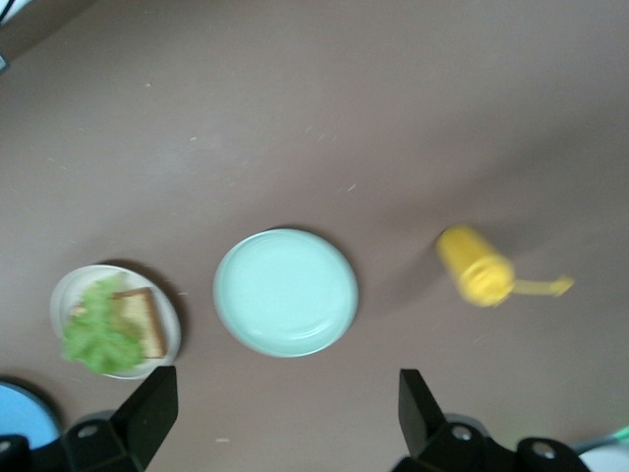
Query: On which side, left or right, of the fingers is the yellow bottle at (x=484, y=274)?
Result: right
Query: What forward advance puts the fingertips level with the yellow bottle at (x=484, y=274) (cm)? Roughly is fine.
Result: 21
